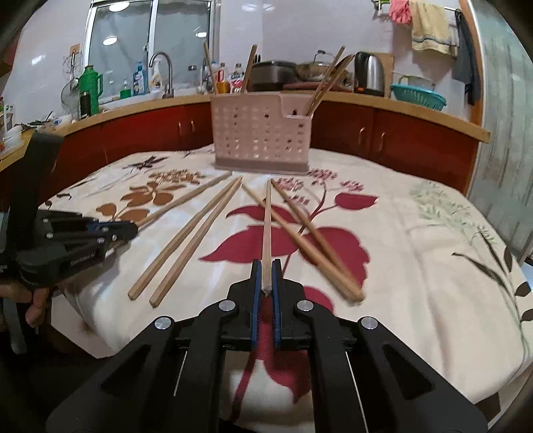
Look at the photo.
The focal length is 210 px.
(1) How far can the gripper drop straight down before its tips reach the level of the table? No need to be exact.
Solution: about 0.03 meters
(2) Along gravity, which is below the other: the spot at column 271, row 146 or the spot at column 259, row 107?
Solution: the spot at column 271, row 146
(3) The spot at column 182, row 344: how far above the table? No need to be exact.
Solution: about 0.05 meters
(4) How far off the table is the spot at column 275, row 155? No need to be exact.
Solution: about 0.03 meters
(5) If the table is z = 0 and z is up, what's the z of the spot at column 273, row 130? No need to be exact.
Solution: about 0.08 meters
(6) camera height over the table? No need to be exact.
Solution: about 0.13 meters
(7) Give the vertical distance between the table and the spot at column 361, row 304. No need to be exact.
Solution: about 0.00 meters
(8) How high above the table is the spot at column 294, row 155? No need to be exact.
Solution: about 0.04 meters
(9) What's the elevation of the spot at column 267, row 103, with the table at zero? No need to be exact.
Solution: about 0.13 meters
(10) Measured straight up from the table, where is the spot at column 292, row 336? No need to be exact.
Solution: about 0.05 meters
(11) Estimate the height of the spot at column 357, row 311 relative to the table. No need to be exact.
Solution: about 0.00 meters
